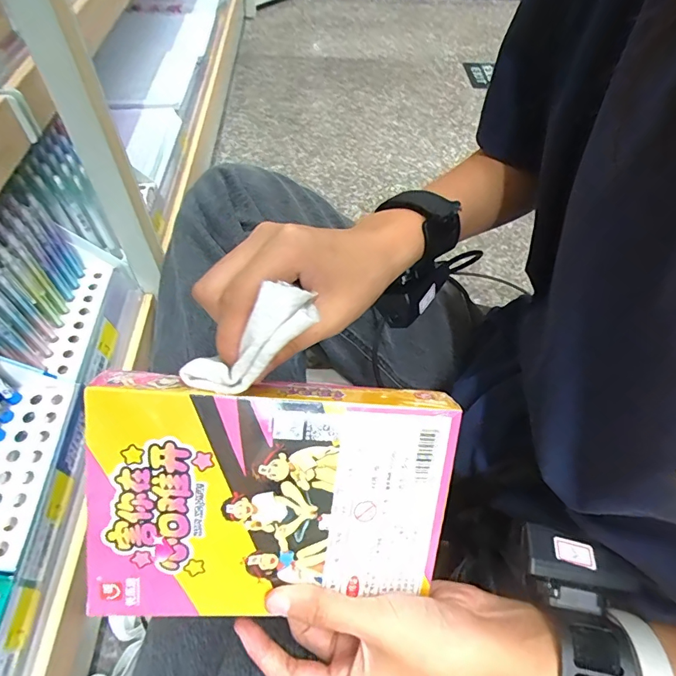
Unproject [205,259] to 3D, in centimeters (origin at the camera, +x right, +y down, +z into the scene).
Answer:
(-13.0, -7.8, 43.8)

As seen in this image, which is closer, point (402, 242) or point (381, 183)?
point (402, 242)

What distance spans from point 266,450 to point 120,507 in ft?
0.261

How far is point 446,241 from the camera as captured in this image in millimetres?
312

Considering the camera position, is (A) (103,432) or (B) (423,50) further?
(B) (423,50)

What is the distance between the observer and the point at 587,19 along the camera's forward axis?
0.245m

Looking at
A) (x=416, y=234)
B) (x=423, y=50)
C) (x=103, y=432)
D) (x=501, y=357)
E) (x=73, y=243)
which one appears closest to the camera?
(x=103, y=432)

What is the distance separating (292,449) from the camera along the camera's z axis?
231 mm

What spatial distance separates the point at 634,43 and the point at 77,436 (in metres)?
0.474

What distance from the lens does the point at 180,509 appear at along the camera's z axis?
231 mm

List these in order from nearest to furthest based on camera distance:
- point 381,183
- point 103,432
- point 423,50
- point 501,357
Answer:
point 103,432
point 501,357
point 381,183
point 423,50

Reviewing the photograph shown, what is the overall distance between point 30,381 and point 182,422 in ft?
0.851

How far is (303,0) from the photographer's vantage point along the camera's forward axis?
4.287 ft

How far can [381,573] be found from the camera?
0.842 ft

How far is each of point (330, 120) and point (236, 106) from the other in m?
0.213

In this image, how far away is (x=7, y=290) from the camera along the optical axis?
0.364 m

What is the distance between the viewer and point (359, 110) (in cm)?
100.1

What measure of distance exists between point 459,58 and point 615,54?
1114 millimetres

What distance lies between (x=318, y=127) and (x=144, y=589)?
93.8 cm

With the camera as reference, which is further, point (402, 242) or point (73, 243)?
point (73, 243)

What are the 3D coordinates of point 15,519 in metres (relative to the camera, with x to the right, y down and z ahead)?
(-0.245, 0.138, 0.337)

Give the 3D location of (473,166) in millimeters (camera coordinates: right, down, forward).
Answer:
(105, -134, 346)

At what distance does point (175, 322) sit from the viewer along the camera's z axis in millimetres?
473
